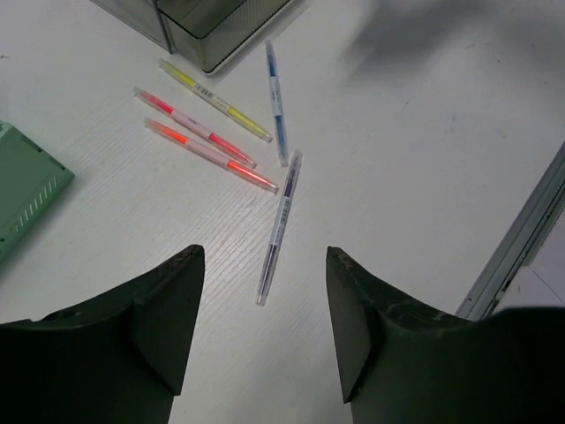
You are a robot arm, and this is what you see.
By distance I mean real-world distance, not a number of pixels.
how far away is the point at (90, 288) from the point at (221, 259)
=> It comes to 11.9 cm.
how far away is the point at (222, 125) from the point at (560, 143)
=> It comes to 35.9 cm.
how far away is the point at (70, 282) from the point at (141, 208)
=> It comes to 9.0 cm.
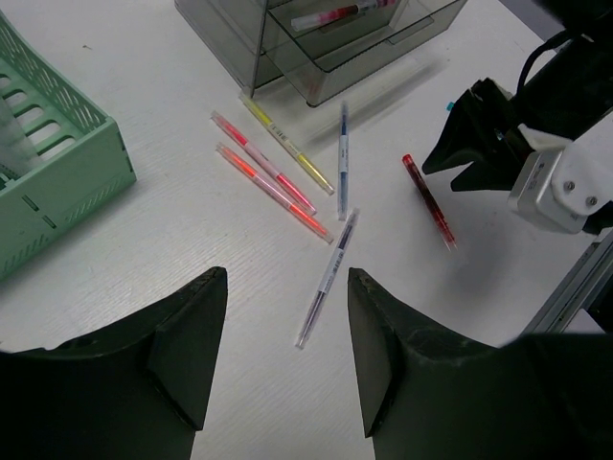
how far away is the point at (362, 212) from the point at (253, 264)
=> It comes to 13.1 cm.
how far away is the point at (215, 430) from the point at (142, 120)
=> It comes to 30.4 cm.
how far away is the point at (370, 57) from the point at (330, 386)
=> It comes to 31.2 cm.
